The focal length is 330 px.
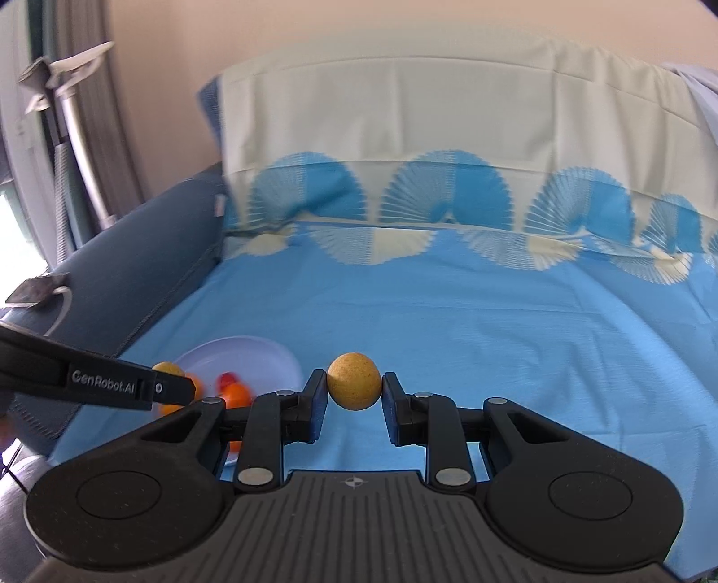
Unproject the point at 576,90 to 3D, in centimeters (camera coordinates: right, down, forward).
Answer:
(42.9, -40.7, 44.8)

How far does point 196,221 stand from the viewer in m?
0.603

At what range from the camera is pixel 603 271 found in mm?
472

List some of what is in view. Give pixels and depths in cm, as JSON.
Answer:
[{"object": "blue sheet", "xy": [494, 323], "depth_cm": 42.8}]

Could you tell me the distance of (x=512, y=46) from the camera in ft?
1.471

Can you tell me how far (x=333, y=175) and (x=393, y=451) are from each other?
512mm

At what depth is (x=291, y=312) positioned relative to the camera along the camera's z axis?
49.8cm

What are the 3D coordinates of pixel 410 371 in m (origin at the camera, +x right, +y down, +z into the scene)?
(0.065, 0.082, 0.385)

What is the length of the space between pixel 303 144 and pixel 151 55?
66.7 centimetres

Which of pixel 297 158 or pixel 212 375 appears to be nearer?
pixel 212 375

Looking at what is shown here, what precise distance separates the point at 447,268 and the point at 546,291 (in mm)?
167

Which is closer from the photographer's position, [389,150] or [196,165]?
[389,150]

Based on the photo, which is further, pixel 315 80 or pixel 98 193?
pixel 98 193

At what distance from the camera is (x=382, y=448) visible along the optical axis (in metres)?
0.307

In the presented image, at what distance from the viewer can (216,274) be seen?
2.037 feet

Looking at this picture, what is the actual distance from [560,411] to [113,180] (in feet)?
3.913

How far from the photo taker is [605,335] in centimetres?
37.1

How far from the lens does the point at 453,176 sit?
589mm
